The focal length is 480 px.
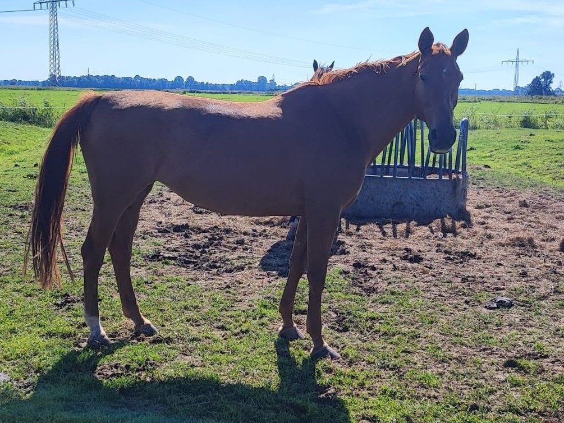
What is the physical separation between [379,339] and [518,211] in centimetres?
580

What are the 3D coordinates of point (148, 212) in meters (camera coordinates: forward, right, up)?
(8.89, -2.45, -0.01)

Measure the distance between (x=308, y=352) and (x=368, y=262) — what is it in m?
2.49

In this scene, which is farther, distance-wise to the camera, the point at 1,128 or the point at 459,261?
the point at 1,128

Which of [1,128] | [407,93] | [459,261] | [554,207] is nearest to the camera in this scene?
[407,93]

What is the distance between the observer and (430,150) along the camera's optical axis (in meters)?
4.22

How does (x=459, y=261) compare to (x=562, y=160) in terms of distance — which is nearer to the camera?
(x=459, y=261)

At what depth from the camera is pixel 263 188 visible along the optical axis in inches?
166

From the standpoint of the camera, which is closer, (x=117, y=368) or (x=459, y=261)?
(x=117, y=368)

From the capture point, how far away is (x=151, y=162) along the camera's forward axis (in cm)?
420

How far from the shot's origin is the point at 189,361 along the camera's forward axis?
4112 millimetres

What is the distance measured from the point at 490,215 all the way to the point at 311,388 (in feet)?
20.8

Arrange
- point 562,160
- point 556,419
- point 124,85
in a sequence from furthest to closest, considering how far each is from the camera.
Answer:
1. point 124,85
2. point 562,160
3. point 556,419

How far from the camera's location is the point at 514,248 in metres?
7.14

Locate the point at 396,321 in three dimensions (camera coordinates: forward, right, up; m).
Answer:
(4.91, 1.15, -1.10)

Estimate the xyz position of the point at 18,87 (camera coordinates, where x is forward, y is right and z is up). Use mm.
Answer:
(64220, -35497, 16689)

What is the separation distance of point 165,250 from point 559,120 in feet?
82.7

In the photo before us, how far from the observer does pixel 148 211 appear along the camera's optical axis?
8.99 m

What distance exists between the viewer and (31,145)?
57.4 feet

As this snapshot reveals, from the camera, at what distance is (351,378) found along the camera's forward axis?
3.90m

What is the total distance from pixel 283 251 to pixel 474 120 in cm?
2311

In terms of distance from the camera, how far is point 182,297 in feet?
17.6

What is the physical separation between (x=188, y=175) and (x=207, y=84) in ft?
233
